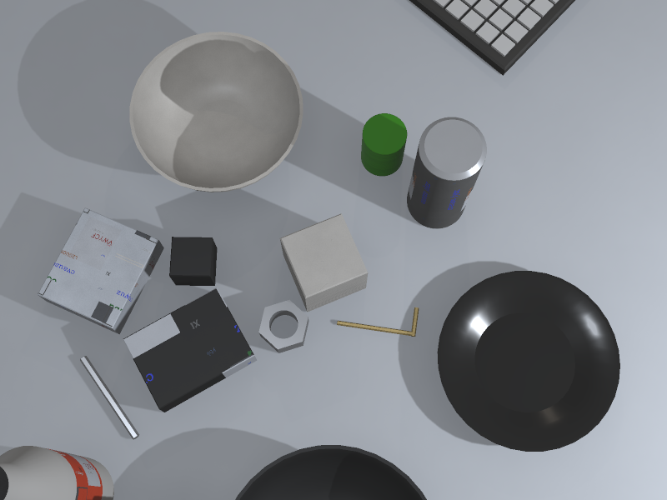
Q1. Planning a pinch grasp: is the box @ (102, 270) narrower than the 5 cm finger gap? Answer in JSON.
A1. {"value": false}

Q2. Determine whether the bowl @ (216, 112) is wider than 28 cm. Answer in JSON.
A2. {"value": false}

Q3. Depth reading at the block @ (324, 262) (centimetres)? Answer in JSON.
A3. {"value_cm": 76.5}

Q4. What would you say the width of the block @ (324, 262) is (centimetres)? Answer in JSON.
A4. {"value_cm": 5.9}

